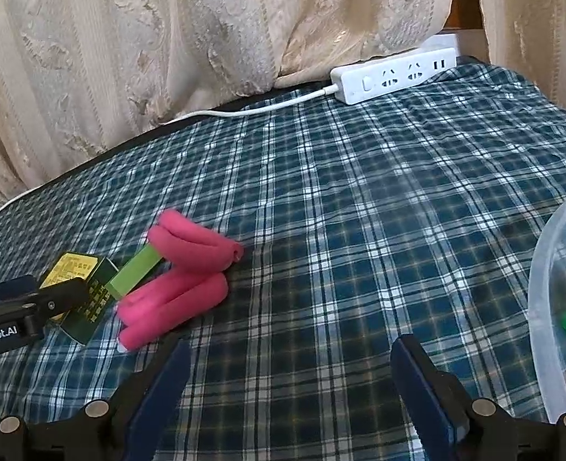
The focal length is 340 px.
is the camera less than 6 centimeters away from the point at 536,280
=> Nope.
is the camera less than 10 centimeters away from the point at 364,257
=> Nope.
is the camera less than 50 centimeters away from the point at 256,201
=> Yep.
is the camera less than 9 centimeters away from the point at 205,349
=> Nope.
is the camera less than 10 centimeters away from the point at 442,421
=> Yep.
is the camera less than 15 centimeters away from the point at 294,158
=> Nope.
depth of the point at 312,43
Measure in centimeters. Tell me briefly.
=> 43.0 centimeters from the camera.
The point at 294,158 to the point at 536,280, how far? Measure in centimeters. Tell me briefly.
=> 24.2 centimeters or so.
